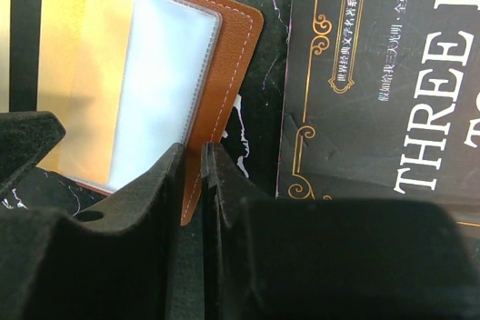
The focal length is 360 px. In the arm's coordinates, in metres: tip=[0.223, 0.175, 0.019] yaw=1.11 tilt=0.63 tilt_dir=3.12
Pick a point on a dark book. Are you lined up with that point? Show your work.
Dark book: at (392, 115)
Spot straight below the gripper: (195, 146)
Gap right in the image ≈ 0.074 m
Gap up in the image ≈ 0.022 m
Image right, in the arm's axes = (cos(yaw), sin(yaw)) = (cos(1.11), sin(1.11)) = (0.445, 0.896)
Image up, in the arm's axes = (-sin(yaw), cos(yaw)) = (-0.896, 0.445)
Move = gap right × image right + gap up × image up = 0.074 × (0.445, 0.896) + 0.022 × (-0.896, 0.445) = (0.013, 0.076) m
New position = tip + move = (0.223, 0.175) + (0.013, 0.076) = (0.236, 0.251) m
Distance to move = √(0.013² + 0.076²) = 0.077 m
Lined up (within 0.02 m)? 0.077 ≥ 0.02, so no
